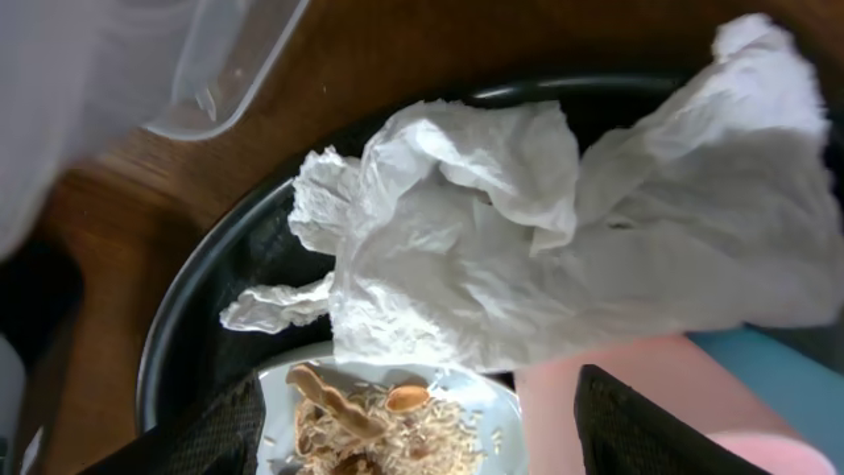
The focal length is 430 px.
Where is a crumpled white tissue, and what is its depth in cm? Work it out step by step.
Location: (529, 251)
Edges: (508, 109), (545, 359)
Size in the image = sqrt((545 - 508)^2 + (359 - 109)^2) = 253 px
Physical size ≈ 7.7 cm
Depth = focal length * physical size / size in the image = 430 * 7.7 / 253 = 13.1 cm
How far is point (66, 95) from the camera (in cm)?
13.7
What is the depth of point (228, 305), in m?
0.164
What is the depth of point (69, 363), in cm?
18.8
